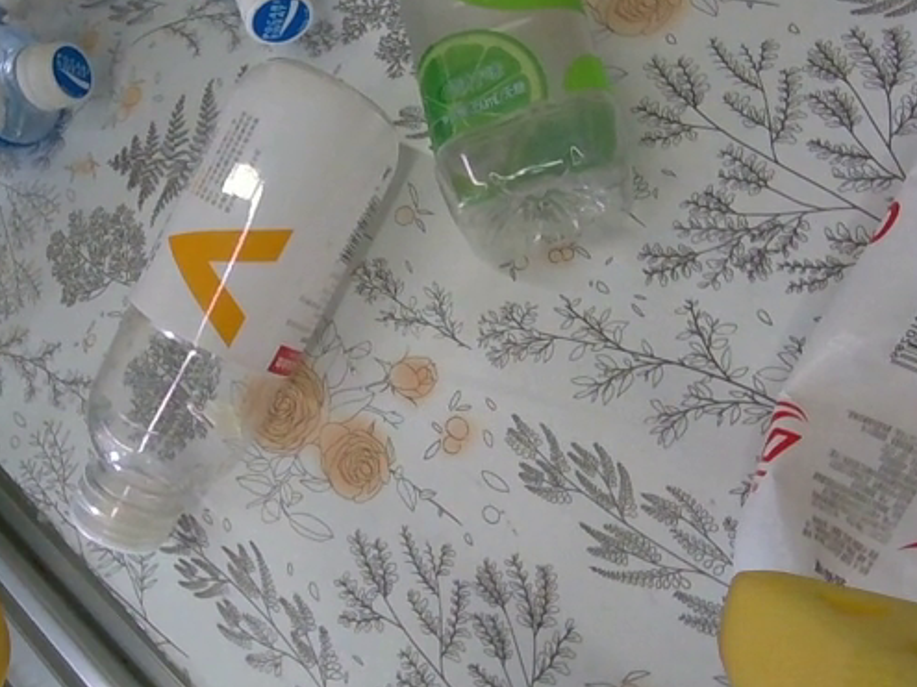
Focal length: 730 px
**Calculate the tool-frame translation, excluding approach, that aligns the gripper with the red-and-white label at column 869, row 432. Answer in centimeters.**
right by 13.2 cm, then down by 2.8 cm

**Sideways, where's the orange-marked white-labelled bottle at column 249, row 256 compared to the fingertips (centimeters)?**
left by 3.5 cm

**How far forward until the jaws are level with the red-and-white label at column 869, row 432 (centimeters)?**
approximately 8.6 cm

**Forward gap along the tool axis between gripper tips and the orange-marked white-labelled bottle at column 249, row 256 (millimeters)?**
approximately 161 mm

